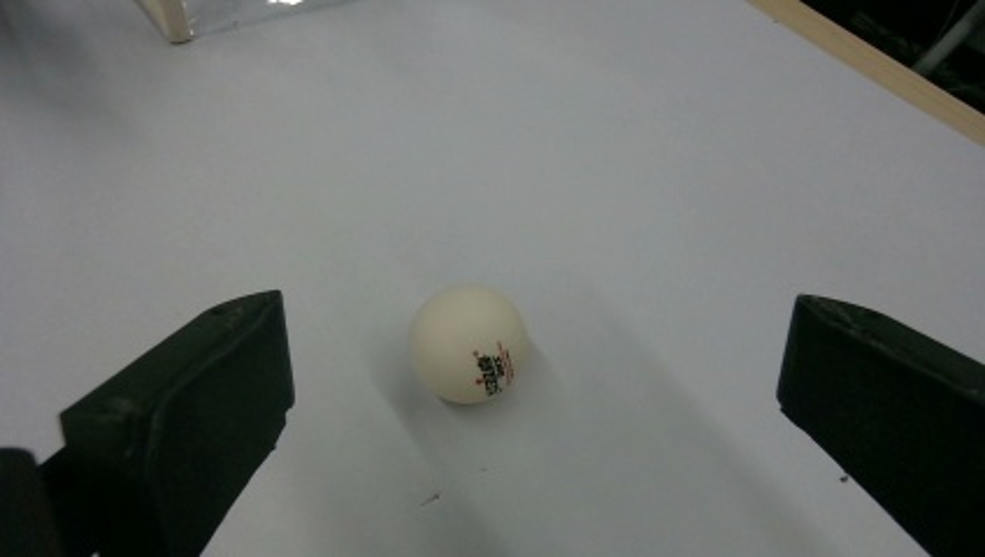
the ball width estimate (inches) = 1.5
